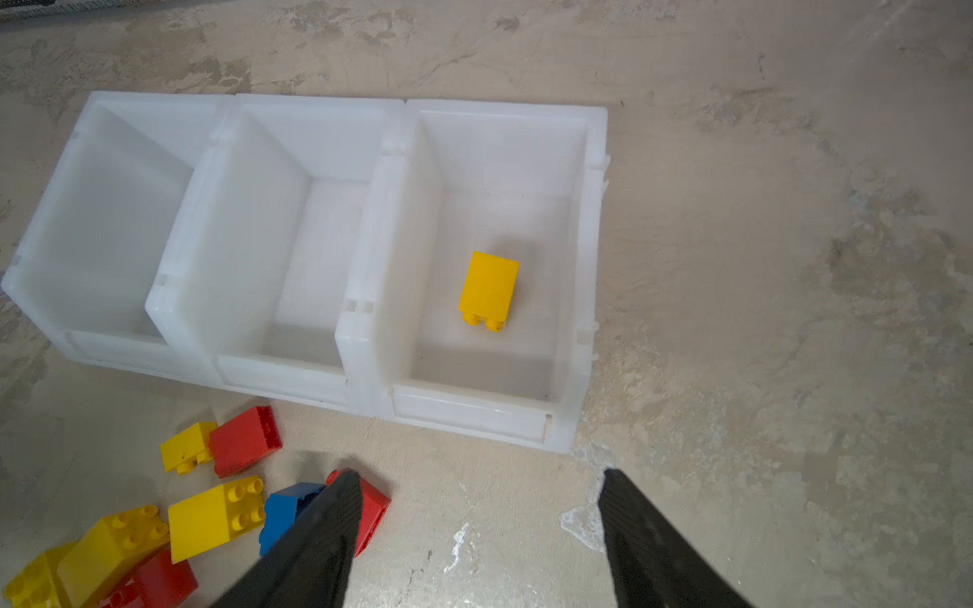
Suppose a coordinate system puts the square yellow brick at (x=126, y=535) at a lower x than the yellow lego at (x=491, y=277). Toward which image side, right or left, does x increase?
A: left
B: right
Answer: B
Suppose the square yellow brick at (x=126, y=535) gets carried past the yellow lego at (x=491, y=277) to its far side. Would it go left or right across the image?
A: left
B: right
Answer: B
With y measured downward from the top of the image, whose center has the higher y number, the square yellow brick at (x=126, y=535) or the yellow lego at (x=491, y=277)?
A: the yellow lego
B: the square yellow brick
Answer: B
